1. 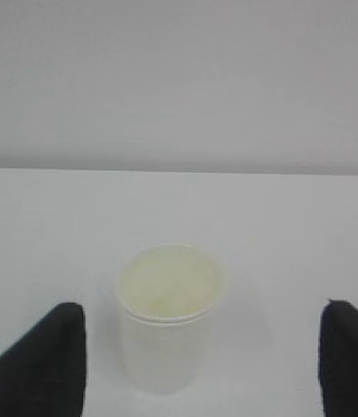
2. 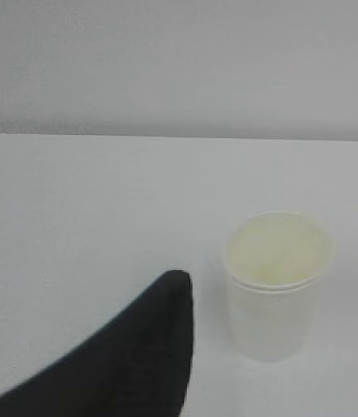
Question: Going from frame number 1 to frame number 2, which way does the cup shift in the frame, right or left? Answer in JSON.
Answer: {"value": "right"}

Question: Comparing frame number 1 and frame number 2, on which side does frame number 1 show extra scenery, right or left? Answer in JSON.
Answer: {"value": "right"}

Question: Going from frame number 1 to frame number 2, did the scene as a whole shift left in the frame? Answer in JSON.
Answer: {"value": "no"}

